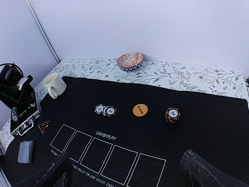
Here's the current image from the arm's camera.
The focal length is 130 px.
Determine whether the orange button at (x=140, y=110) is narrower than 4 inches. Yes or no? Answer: yes
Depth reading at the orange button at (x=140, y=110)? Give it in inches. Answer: roughly 16.5 inches
